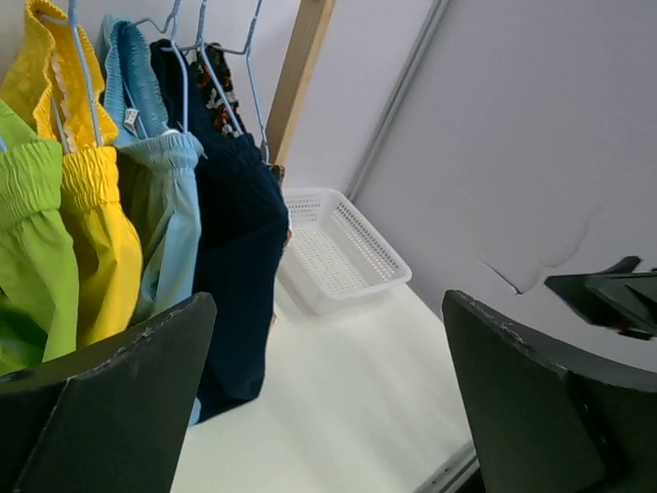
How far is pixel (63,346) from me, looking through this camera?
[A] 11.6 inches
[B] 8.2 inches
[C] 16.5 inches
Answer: A
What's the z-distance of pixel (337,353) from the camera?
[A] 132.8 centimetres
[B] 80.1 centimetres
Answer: B
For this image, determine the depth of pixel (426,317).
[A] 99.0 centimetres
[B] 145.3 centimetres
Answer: A
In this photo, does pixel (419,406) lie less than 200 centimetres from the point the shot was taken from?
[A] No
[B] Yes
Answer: B
